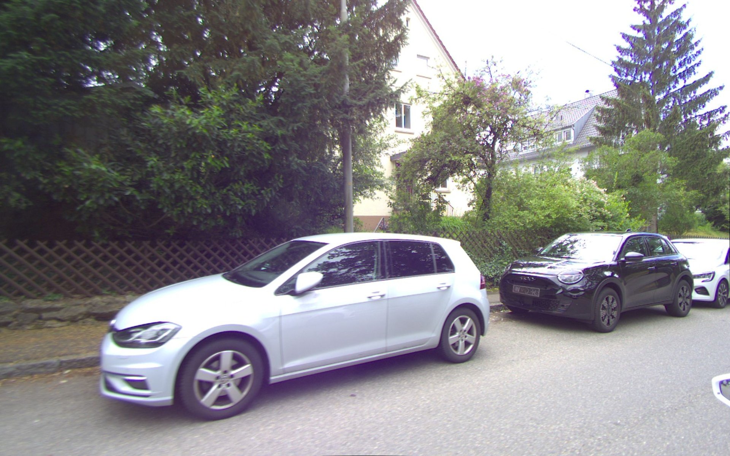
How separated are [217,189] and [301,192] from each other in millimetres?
1760

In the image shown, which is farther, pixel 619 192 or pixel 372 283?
pixel 619 192

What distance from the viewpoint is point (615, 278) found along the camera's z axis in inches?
232

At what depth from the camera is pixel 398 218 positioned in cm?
1167

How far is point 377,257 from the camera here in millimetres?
3946

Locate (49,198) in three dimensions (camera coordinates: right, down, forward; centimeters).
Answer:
(-503, -49, 591)

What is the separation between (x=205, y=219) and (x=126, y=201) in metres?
1.14

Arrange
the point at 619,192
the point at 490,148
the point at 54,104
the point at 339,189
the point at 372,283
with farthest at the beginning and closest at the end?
the point at 619,192, the point at 490,148, the point at 339,189, the point at 54,104, the point at 372,283

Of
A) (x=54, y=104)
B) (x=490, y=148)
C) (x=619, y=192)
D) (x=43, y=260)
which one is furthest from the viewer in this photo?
(x=619, y=192)

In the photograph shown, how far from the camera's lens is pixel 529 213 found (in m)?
9.83

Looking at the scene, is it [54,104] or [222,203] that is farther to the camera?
[222,203]

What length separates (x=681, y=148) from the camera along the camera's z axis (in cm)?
2242

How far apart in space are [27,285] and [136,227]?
58.3 inches

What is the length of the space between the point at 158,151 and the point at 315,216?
347 cm

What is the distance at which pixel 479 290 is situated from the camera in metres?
4.51

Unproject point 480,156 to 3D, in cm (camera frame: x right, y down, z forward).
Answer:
(316, -200, 1054)

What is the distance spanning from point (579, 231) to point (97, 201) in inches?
468

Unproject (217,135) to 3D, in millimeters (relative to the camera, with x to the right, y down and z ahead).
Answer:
(-2151, -1317, 5358)

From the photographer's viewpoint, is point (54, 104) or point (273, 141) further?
point (273, 141)

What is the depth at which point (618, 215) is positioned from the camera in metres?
12.7

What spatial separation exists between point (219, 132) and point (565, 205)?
900cm

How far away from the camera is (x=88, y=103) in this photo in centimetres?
484

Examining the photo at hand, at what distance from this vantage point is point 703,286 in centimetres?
779
